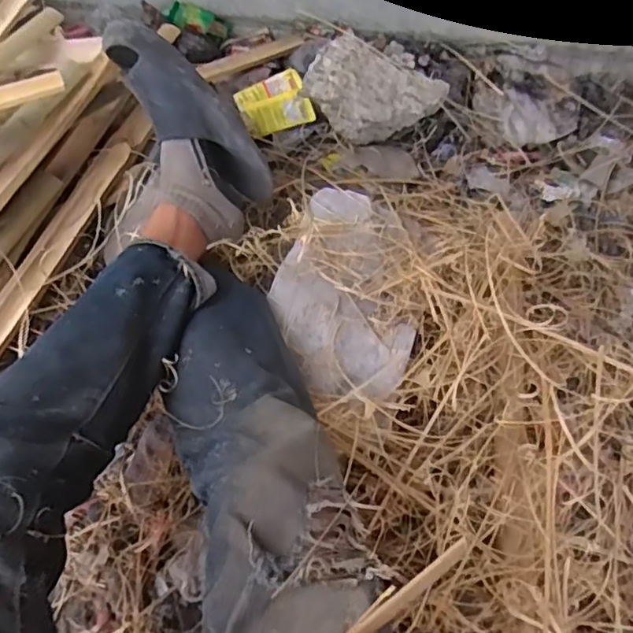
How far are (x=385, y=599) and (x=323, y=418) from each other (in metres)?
0.258

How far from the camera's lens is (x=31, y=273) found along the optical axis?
2.487ft

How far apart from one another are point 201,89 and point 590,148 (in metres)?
0.751

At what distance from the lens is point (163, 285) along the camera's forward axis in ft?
2.162

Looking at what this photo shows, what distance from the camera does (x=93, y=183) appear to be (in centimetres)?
84.3

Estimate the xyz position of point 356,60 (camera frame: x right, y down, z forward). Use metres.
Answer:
(0.067, -0.433, 0.984)

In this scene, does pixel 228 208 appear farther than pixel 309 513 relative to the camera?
Yes

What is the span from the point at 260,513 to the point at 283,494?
0.023m

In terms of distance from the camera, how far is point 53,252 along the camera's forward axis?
2.560 ft

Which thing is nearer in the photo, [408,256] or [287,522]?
[287,522]

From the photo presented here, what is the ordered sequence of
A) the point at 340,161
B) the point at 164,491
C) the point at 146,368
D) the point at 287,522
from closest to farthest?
the point at 287,522 < the point at 146,368 < the point at 164,491 < the point at 340,161

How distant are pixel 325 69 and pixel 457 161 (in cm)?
27.7

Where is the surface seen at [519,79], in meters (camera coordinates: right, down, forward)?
(0.370, -0.433, 1.061)

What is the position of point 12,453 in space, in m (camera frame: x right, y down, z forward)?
(-0.237, 0.107, 0.452)

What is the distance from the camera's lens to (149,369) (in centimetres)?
60.1

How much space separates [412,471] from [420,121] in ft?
2.054

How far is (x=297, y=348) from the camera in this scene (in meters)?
0.710

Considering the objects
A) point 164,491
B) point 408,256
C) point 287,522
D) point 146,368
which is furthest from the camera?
point 408,256

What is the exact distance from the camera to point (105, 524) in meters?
0.649

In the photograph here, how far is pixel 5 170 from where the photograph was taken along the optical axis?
0.737 meters

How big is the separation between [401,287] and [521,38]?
665 millimetres

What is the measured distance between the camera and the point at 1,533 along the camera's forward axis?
0.419 m

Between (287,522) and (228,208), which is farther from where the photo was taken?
(228,208)
